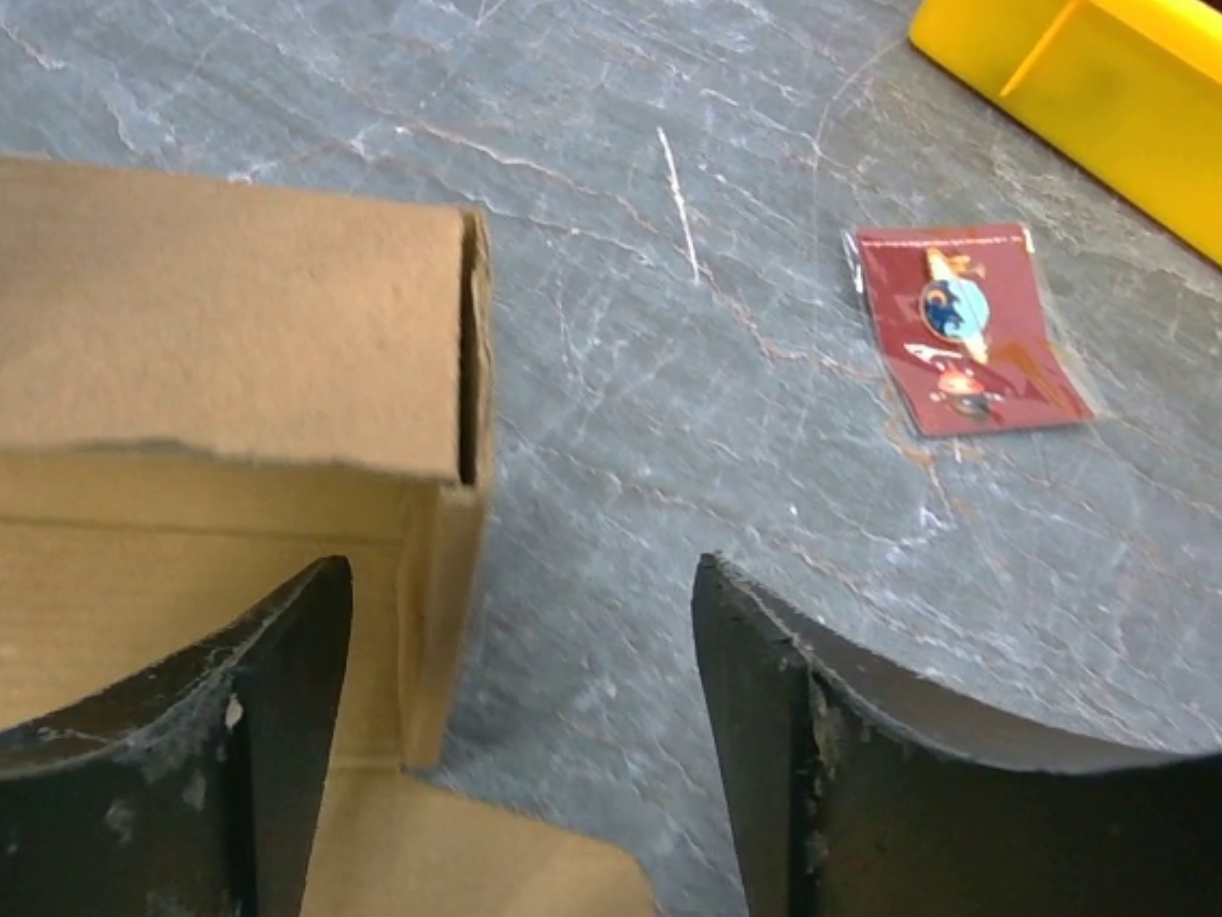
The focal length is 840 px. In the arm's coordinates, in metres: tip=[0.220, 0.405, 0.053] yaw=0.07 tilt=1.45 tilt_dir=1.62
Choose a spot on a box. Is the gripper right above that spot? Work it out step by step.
Box: at (145, 392)
Where the gripper would land: (487, 659)
Gap right in the picture ≈ -0.052 m
Gap up in the picture ≈ -0.007 m, ignoring height (the point only appears above the landing spot because of the viewpoint)
Picture right, in the arm's axes = (cos(yaw), sin(yaw)) = (cos(0.07), sin(0.07)) = (0.998, 0.070)
Picture up, in the arm's axes = (-sin(yaw), cos(yaw)) = (-0.070, 0.998)
Move = gap right × picture right + gap up × picture up = -0.052 × (0.998, 0.070) + (-0.007) × (-0.070, 0.998) = (-0.051, -0.011) m
Target = tip + move = (0.220, 0.405) + (-0.051, -0.011) = (0.169, 0.394) m
Distance to move = √((-0.051)² + (-0.011)²) = 0.052 m
Lined up (within 0.02 m)? 0.052 ≥ 0.02, so no
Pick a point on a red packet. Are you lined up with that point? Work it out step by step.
Red packet: at (954, 295)
Where the gripper would land: (487, 659)
Gap right in the picture ≈ 0.139 m
Gap up in the picture ≈ 0.117 m
Picture right, in the arm's axes = (cos(yaw), sin(yaw)) = (cos(0.07), sin(0.07)) = (0.998, 0.070)
Picture up, in the arm's axes = (-sin(yaw), cos(yaw)) = (-0.070, 0.998)
Move = gap right × picture right + gap up × picture up = 0.139 × (0.998, 0.070) + 0.117 × (-0.070, 0.998) = (0.131, 0.126) m
Target = tip + move = (0.220, 0.405) + (0.131, 0.126) = (0.351, 0.531) m
Distance to move = √(0.131² + 0.126²) = 0.182 m
Lined up (within 0.02 m)? 0.182 ≥ 0.02, so no
